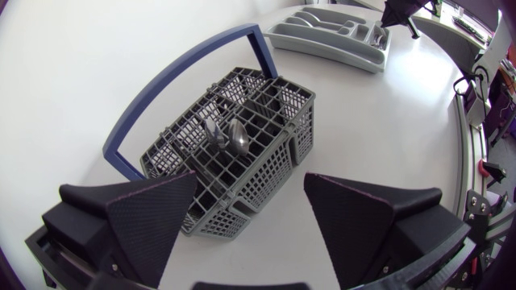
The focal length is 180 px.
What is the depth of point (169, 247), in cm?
6.8
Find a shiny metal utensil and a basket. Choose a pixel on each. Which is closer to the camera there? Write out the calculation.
Shiny metal utensil: at (239, 138), depth ≈ 18.4 cm
Basket: at (253, 97), depth ≈ 23.7 cm
Compare the depths: 18.4 < 23.7
Answer: shiny metal utensil
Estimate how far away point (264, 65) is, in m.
0.23
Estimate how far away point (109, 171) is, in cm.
42.2
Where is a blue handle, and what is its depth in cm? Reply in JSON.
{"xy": [247, 29], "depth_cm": 18.1}
